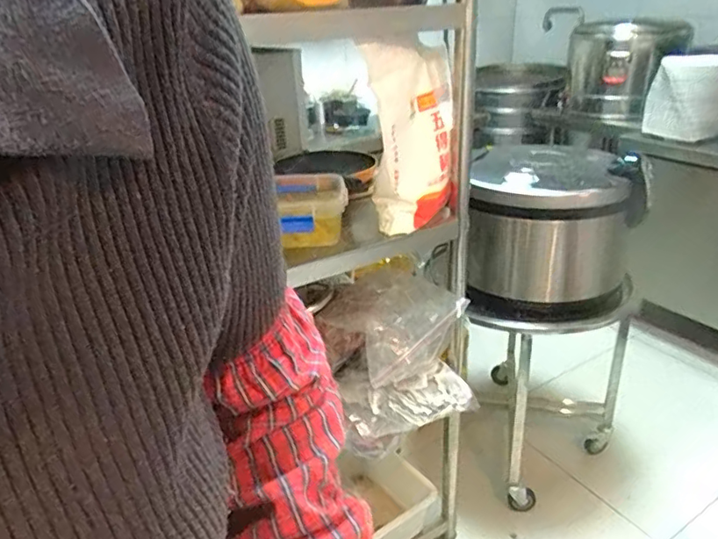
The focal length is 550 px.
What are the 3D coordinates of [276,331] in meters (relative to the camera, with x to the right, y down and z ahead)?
(-0.051, 0.038, 0.339)

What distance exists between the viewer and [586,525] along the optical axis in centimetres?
153.2

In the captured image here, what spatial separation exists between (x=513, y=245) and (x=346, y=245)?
1.746 feet

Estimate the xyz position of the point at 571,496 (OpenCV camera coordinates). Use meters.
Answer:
(0.621, 0.662, 1.601)

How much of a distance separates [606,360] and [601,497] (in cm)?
56.8

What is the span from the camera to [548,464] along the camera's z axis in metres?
1.684

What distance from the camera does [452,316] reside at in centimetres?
108.1

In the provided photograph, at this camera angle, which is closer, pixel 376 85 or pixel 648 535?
pixel 376 85

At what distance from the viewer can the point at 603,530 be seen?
1.508 metres

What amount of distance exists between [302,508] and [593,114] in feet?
8.632

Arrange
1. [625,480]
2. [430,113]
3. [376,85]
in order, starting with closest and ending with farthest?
1. [376,85]
2. [430,113]
3. [625,480]

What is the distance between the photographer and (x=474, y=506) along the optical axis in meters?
1.620

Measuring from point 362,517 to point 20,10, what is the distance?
0.307 meters

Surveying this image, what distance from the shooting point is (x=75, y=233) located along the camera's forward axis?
16.9 centimetres

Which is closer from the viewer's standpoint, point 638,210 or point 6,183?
point 6,183

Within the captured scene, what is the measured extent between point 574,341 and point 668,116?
92.1 cm

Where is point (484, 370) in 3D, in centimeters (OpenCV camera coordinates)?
(48.5, 39.3, 212.7)

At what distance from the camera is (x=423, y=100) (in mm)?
957

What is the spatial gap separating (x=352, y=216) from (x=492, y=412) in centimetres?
104.6

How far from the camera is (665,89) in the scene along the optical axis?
2.021m

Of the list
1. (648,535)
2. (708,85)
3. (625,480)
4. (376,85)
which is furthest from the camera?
(708,85)

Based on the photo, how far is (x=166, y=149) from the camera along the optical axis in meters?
0.188

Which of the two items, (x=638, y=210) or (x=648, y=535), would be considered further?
(x=648, y=535)
